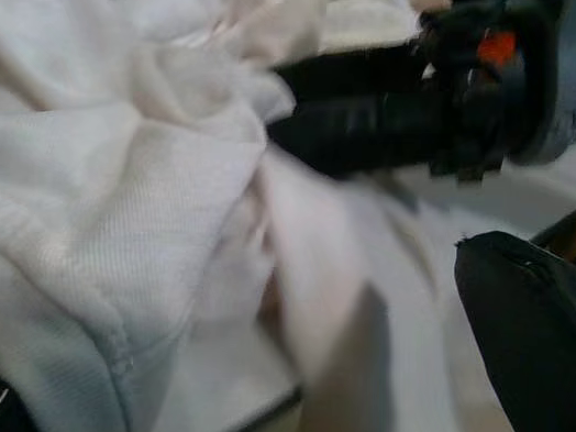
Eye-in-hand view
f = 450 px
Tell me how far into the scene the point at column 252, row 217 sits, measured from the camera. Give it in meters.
About 0.11 metres from the camera.
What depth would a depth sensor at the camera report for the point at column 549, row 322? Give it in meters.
Somewhere near 0.07 metres.
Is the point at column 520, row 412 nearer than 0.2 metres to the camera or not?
Yes.
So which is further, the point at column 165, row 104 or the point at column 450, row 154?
The point at column 450, row 154 is the more distant one.
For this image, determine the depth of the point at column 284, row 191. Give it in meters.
It's 0.12 metres away.
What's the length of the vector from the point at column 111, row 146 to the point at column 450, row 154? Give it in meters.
It comes to 0.11 metres.
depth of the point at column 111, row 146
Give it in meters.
That's 0.10 metres.
